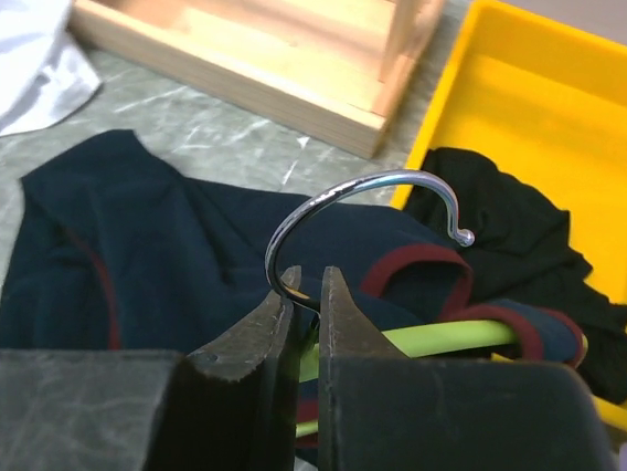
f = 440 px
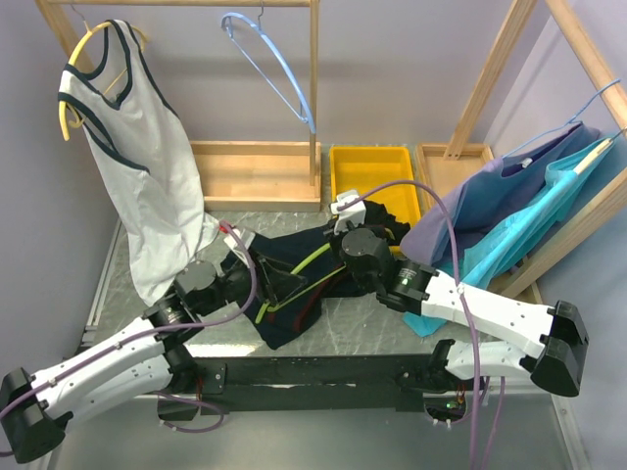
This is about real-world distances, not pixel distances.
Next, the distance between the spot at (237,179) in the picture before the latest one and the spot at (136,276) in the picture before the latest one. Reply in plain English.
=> Around 13.9 centimetres.
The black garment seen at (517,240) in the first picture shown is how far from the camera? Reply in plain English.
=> Maybe 34.7 centimetres.
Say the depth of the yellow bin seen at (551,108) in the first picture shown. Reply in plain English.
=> About 46.7 centimetres.
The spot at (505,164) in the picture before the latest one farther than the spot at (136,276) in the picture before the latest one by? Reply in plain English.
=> The spot at (505,164) in the picture before the latest one sits 10.5 centimetres further back.
